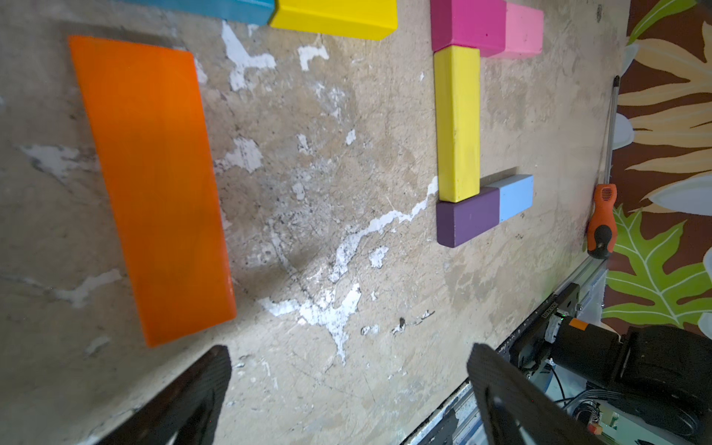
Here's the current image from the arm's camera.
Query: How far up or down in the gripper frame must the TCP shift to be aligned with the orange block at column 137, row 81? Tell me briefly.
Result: Nudge it 3.5 inches up.
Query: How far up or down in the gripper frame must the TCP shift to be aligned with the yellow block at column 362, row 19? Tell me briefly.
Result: Nudge it 4.4 inches up.
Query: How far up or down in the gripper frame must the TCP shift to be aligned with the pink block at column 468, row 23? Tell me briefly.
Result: Nudge it 4.7 inches up.
